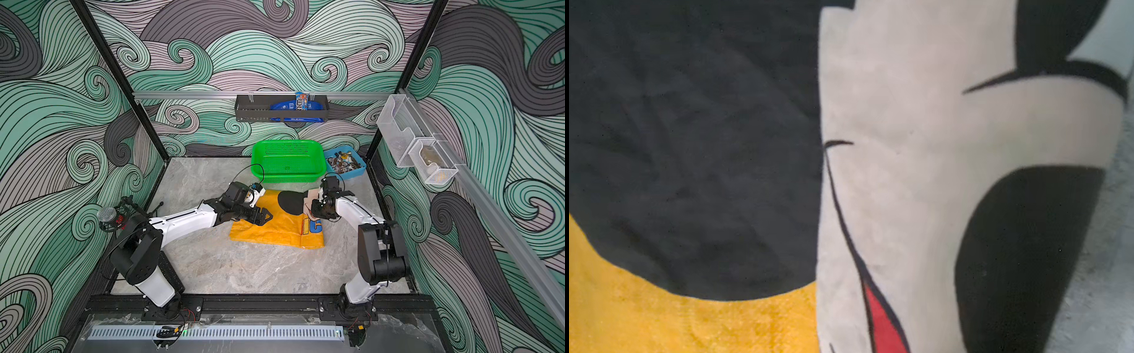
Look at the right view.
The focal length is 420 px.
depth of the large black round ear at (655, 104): 18 centimeters
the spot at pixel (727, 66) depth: 17 centimeters
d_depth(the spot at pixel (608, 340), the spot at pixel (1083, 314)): 8 centimeters
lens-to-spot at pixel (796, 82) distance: 16 centimeters
